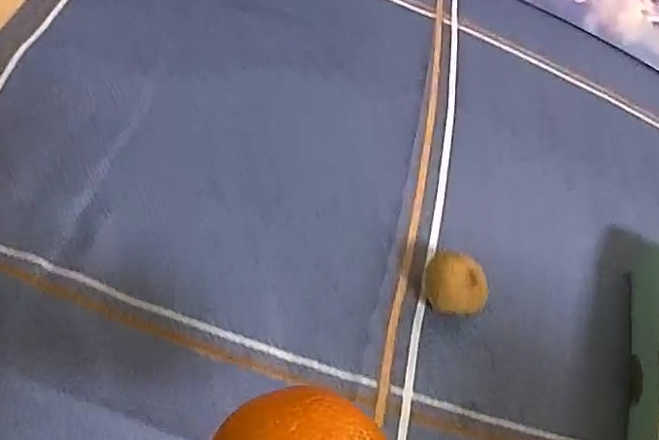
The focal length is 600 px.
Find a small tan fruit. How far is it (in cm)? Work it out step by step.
Location: (455, 283)
Edges: (422, 280), (488, 285)
Apparent size = √((488 − 422)² + (285 − 280)²) = 66 px
Physical size ≈ 2.5 cm
Distance from the camera = focal length × physical size ÷ apparent size = 600 × 2.5 ÷ 66 = 22.7 cm
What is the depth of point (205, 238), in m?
0.22
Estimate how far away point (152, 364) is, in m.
0.20
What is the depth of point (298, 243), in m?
0.23
